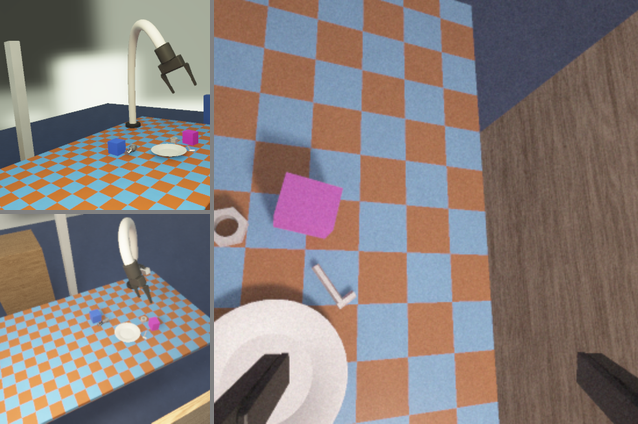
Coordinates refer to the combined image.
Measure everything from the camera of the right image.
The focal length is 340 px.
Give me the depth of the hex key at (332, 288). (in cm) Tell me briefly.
About 34.0 cm.

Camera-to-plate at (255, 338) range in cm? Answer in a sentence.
It's 30.5 cm away.

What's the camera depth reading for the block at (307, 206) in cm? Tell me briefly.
30.1 cm, roughly.

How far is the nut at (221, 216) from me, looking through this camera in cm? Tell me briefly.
About 30.7 cm.

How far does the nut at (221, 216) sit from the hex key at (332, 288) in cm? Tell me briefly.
roughly 12.4 cm

